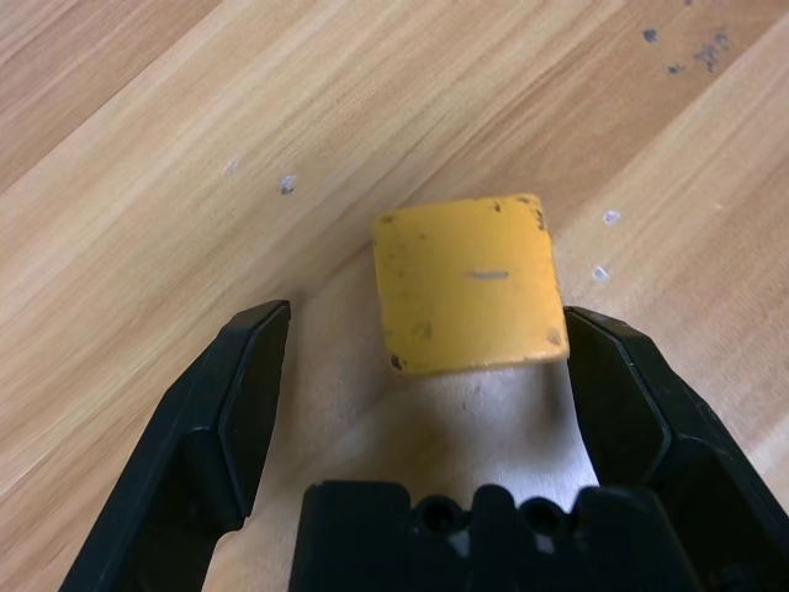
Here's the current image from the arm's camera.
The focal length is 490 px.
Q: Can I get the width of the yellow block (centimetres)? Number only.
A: 3.8
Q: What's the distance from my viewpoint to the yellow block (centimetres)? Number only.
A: 10.5
